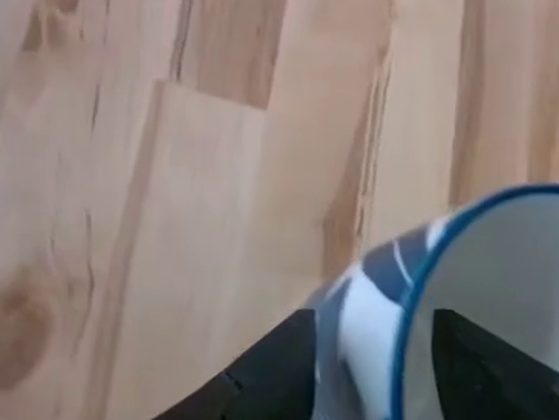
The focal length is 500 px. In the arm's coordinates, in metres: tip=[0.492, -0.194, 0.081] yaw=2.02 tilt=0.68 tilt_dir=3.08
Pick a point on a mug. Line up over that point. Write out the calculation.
Mug: pixel (538, 262)
Going straight down, the gripper lands at: (280, 344)
Gap right in the picture ≈ 0.037 m
Gap up in the picture ≈ 0.017 m
Picture right, in the arm's axes = (cos(yaw), sin(yaw)) = (cos(2.02), sin(2.02)) = (-0.434, 0.901)
Picture up, in the arm's axes = (-sin(yaw), cos(yaw)) = (-0.901, -0.434)
Move = gap right · picture right + gap up · picture up = 0.037 · (-0.434, 0.901) + 0.017 · (-0.901, -0.434) = (-0.031, 0.026) m
Target = tip + move = (0.492, -0.194) + (-0.031, 0.026) = (0.461, -0.168) m
Distance to move = √((-0.031)² + 0.026²) = 0.040 m
Already lined up (within 0.02 m)? 0.040 ≥ 0.02, so no
